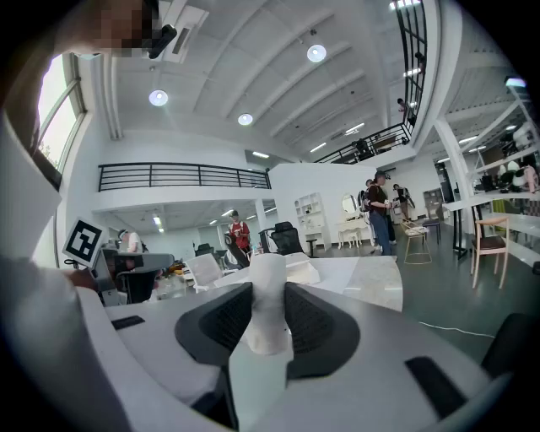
Prompt: is point (177,135) nearer to camera compared to point (292,261)
Write 1 for yes and 0 for no.
Response: 0

Prompt: please estimate depth for point (213,191)
Response: 3.67 m

Prompt: If you measured straight from point (292,261) to point (213,191) with a ruler, what would you get?
Response: 3.55 m

